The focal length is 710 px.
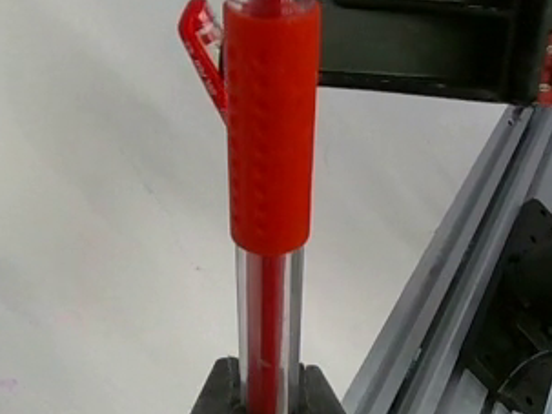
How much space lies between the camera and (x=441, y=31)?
212mm

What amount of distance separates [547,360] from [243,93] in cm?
45.2

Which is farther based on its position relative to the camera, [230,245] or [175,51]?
[175,51]

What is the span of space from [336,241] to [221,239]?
0.083 m

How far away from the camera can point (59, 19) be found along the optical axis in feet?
1.306

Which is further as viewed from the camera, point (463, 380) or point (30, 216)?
point (463, 380)

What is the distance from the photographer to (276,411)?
106 millimetres

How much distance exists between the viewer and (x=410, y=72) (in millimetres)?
215

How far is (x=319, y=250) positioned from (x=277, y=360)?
1.053 ft

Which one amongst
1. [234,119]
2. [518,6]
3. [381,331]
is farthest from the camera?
[381,331]

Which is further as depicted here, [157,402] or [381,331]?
[381,331]

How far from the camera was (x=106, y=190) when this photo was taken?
0.356 meters

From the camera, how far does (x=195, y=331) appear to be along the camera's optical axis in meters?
0.343

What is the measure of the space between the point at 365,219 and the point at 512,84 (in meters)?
0.258

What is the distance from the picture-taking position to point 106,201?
353mm

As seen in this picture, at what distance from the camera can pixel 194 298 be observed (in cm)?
35.2

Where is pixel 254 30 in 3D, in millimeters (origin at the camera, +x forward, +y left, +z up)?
(76, 2, 18)

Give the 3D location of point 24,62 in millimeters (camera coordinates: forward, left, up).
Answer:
(369, 126, 71)

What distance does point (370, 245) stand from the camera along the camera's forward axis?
449 millimetres

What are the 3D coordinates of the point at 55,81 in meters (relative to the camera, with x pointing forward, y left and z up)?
(0.374, 0.113, 0.063)

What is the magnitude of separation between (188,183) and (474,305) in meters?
0.214

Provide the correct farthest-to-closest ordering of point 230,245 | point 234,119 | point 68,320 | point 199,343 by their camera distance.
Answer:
1. point 230,245
2. point 199,343
3. point 68,320
4. point 234,119

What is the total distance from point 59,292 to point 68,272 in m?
0.011
